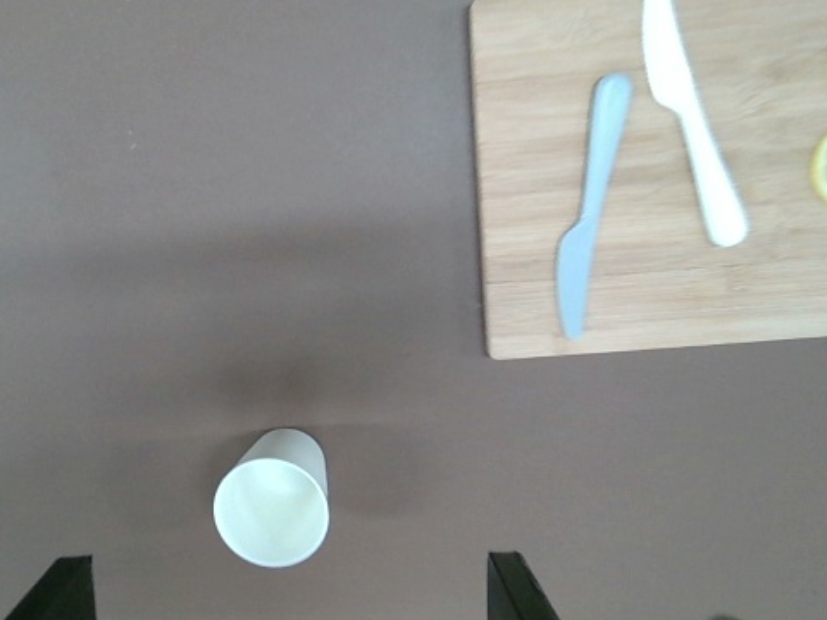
sideways offset of the cup at (271,508) from fingertips	Left by 3.2 centimeters
remaining fingertip advance to the cup at (271,508)	30.4 centimeters
